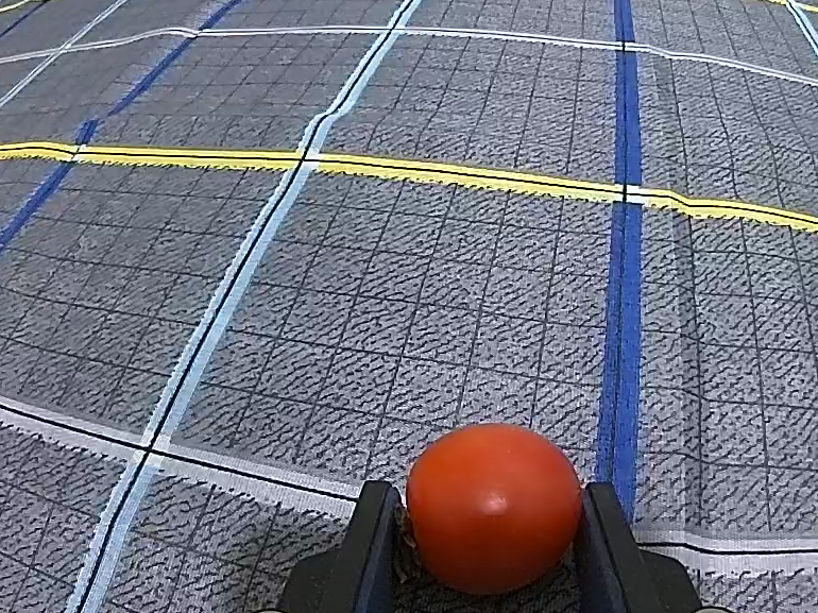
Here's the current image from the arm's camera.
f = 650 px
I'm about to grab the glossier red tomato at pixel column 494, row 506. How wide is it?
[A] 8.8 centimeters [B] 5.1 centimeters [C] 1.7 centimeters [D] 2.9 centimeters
[D] 2.9 centimeters
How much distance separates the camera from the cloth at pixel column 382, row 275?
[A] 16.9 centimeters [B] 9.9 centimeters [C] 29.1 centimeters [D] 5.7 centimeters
[A] 16.9 centimeters
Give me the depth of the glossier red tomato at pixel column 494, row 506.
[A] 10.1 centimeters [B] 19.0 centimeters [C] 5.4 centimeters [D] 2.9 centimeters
[A] 10.1 centimeters
